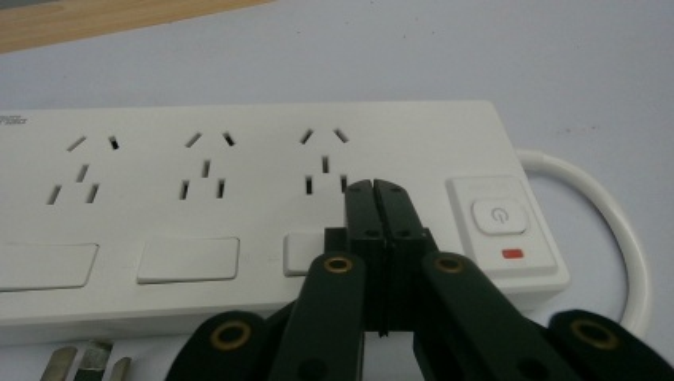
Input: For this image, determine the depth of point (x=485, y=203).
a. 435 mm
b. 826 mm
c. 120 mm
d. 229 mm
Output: c
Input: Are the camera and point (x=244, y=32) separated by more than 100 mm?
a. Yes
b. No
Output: a
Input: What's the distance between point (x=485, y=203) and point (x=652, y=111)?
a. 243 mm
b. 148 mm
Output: b
